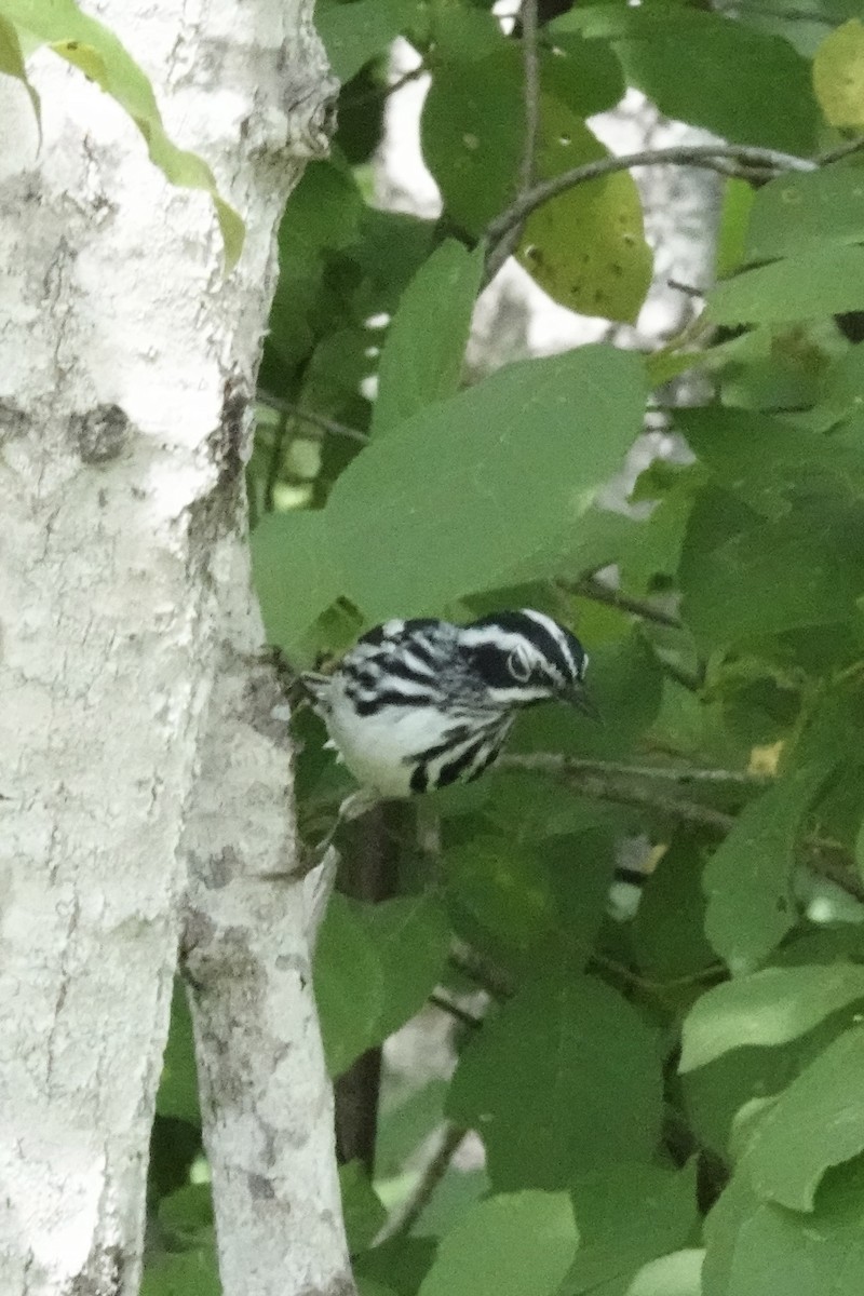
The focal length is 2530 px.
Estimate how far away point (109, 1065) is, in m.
0.394
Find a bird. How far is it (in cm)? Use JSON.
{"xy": [442, 696], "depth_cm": 69.5}
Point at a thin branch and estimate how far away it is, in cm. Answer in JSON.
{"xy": [647, 157], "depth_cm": 55.6}
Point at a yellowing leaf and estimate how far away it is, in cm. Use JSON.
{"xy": [584, 228], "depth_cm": 60.4}
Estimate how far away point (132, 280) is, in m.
0.390
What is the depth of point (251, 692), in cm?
44.3
